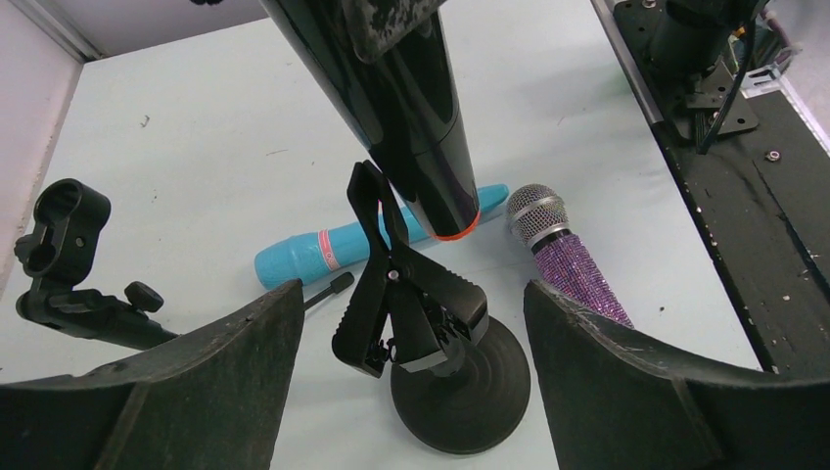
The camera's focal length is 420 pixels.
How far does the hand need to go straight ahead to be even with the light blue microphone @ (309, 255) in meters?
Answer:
around 0.142 m
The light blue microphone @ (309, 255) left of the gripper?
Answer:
yes
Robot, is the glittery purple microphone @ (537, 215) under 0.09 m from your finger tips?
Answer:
no
